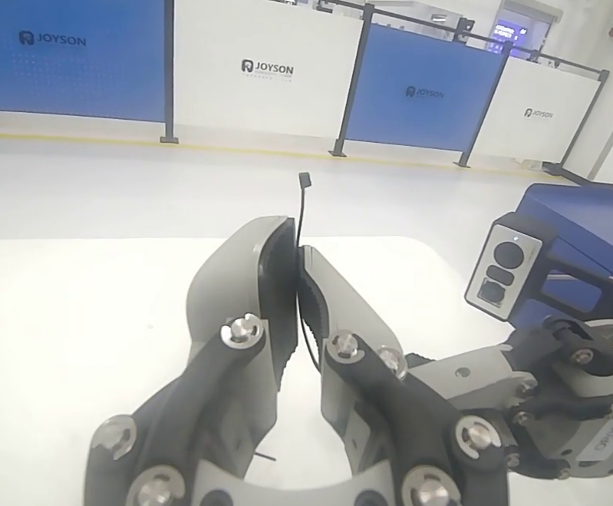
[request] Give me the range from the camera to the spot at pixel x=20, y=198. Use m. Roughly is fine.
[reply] 1.9 metres
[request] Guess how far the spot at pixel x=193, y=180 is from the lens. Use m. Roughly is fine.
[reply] 2.5 metres
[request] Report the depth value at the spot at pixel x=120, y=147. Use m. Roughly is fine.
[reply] 2.7 metres
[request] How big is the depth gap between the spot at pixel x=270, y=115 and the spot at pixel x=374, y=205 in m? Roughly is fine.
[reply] 0.5 metres
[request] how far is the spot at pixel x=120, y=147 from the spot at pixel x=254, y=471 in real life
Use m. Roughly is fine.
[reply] 3.0 metres
